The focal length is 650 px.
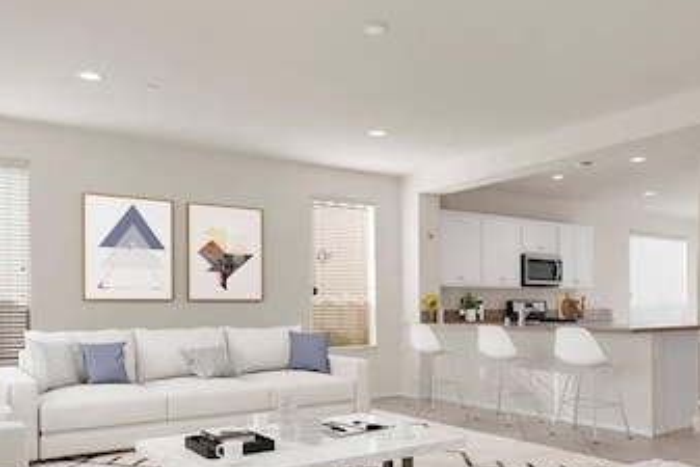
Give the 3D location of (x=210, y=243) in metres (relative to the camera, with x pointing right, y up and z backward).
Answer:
(-1.37, -0.12, -6.48)

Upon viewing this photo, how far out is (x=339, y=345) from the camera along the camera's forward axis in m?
7.26

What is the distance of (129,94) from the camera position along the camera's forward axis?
195 inches

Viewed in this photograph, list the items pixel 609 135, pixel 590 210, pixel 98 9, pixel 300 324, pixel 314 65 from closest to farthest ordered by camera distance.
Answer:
pixel 98 9 < pixel 314 65 < pixel 609 135 < pixel 300 324 < pixel 590 210

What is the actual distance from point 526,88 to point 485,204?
4053 millimetres

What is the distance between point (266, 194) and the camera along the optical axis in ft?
22.6

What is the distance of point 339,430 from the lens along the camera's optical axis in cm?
360

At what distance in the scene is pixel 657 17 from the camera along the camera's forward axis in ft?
11.9

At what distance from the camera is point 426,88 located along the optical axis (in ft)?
15.8

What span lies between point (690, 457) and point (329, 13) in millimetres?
3800

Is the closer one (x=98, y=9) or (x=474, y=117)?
(x=98, y=9)

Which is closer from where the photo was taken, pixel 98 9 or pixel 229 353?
pixel 98 9

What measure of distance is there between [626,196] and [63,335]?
24.8 feet

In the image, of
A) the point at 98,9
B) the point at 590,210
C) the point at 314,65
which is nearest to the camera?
the point at 98,9

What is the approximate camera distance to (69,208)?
580 cm

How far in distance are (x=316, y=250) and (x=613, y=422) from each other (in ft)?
11.6

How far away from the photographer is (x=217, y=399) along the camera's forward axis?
4995 millimetres

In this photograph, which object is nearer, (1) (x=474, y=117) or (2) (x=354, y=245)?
(1) (x=474, y=117)

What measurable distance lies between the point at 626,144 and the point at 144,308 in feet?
14.7

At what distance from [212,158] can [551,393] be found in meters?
4.01

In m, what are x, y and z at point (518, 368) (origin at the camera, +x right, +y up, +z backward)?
(1.68, -1.35, -6.24)

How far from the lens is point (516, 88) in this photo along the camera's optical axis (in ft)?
15.7

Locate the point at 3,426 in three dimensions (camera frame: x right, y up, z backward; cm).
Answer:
(-154, -87, -287)
